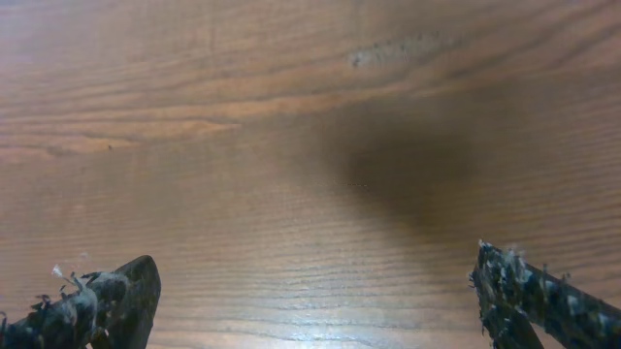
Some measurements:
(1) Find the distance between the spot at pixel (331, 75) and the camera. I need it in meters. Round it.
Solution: about 0.26 m
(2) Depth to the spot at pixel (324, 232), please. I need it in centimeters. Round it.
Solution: about 23 cm
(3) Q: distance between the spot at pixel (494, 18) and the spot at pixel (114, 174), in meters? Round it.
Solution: about 0.34 m
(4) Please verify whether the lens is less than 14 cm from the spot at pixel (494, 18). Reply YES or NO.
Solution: NO
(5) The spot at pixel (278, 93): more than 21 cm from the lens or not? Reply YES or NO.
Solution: YES
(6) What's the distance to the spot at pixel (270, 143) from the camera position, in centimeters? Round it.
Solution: about 26 cm
